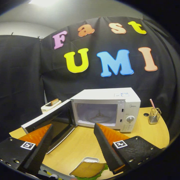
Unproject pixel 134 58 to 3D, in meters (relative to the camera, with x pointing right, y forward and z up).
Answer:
(0.464, 0.687, 0.356)

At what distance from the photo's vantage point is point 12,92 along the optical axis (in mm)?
635

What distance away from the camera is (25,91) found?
0.809m

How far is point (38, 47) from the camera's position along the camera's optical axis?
977 millimetres

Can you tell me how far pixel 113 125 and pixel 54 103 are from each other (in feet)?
1.727

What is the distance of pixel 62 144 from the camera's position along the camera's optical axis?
338 millimetres

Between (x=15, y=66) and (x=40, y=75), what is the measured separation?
440mm

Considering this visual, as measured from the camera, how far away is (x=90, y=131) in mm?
454

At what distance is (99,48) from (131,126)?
2.791 ft

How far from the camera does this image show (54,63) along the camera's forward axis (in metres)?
0.995

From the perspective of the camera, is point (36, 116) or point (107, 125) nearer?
point (107, 125)

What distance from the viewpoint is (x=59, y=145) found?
1.082 feet

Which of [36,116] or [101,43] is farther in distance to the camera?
[36,116]

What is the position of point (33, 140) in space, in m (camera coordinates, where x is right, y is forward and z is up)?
(-0.066, 0.063, -0.073)

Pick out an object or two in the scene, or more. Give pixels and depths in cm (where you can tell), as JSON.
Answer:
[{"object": "small white tray", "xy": [86, 160]}, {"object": "food", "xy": [89, 169]}, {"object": "wire holder", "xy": [154, 116]}, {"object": "pale toaster", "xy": [50, 105], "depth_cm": 63.3}, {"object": "wooden table", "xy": [79, 145], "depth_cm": 33.7}, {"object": "microwave", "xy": [109, 110]}]

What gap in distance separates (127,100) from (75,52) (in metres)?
0.841

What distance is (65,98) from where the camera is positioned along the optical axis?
103.5 cm
